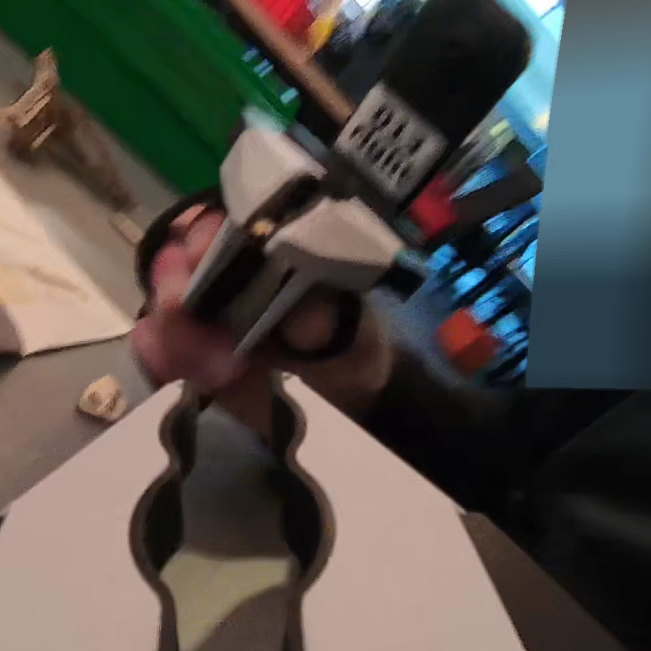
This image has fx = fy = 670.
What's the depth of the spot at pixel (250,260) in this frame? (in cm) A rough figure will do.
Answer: 25
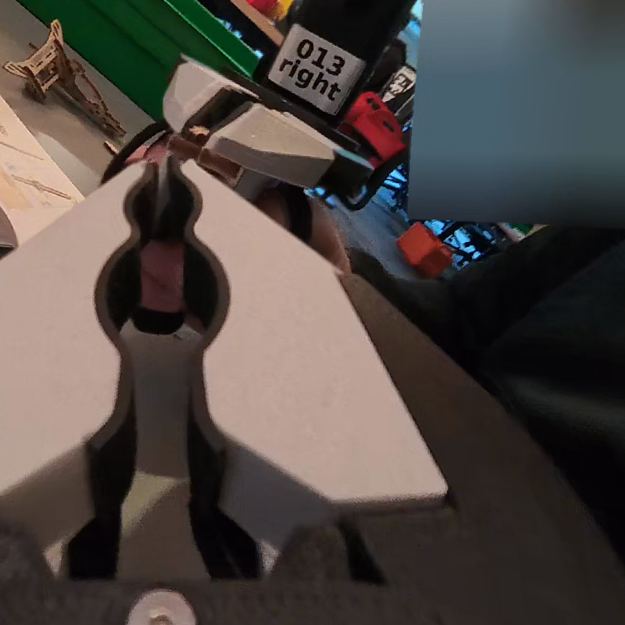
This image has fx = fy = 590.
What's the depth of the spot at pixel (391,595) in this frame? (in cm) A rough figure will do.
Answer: 6
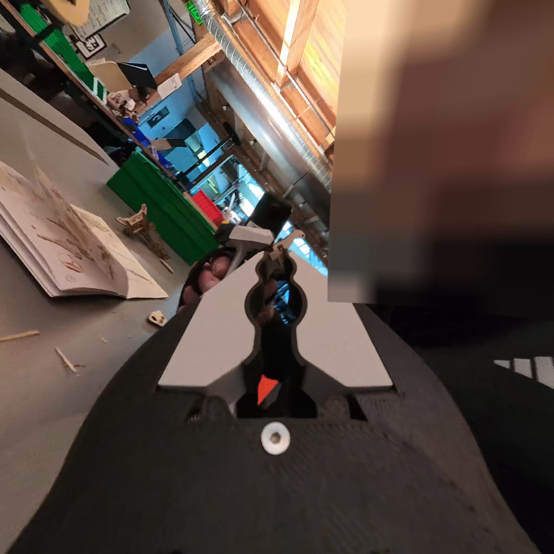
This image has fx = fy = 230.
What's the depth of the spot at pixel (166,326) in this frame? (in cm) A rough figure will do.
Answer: 8
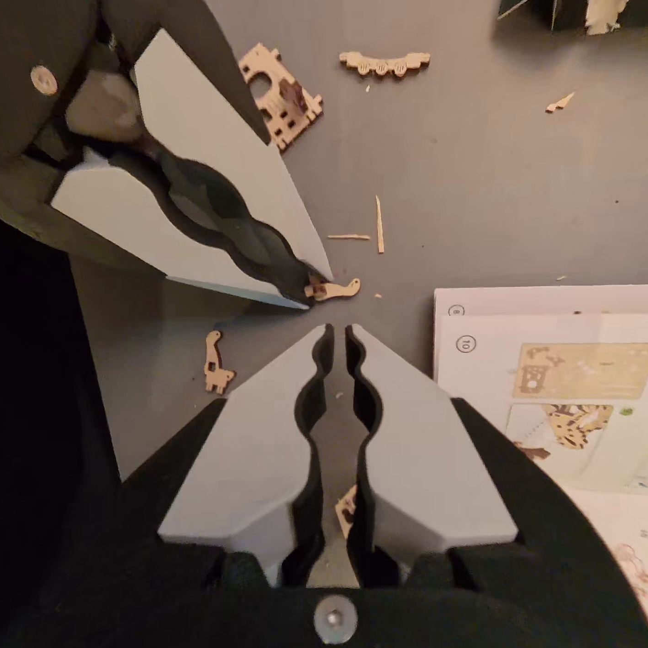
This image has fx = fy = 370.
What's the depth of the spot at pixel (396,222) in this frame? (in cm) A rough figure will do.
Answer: 18
